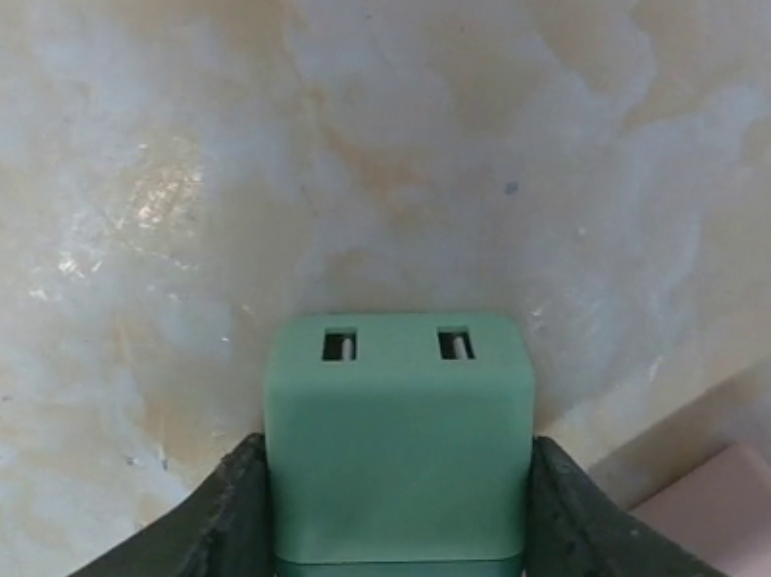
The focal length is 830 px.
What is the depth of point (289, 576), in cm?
13.2
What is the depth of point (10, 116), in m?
0.125
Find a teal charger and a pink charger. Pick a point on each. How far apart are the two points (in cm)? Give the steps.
Teal charger: pixel (397, 389), depth ≈ 12.3 cm
Pink charger: pixel (731, 514), depth ≈ 14.4 cm
Difference across the image ≈ 6.2 cm
Depth difference = 14.4 - 12.3 = 2.1 cm
Straight-line distance = sqrt(difference across the image^2 + depth difference^2) = sqrt(6.2^2 + 2.1^2) = 6.5 cm
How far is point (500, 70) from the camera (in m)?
0.125
